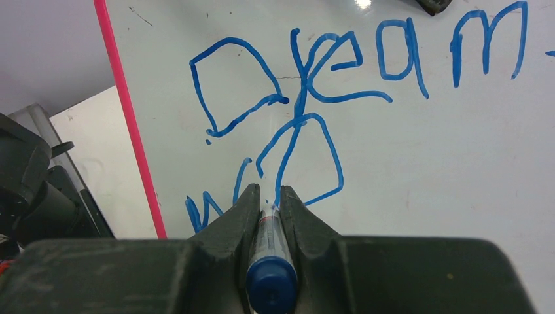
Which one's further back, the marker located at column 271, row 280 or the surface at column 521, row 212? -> surface at column 521, row 212
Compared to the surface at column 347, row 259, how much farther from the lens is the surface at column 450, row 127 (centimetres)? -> 12.9
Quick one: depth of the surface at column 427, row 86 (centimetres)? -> 15.5
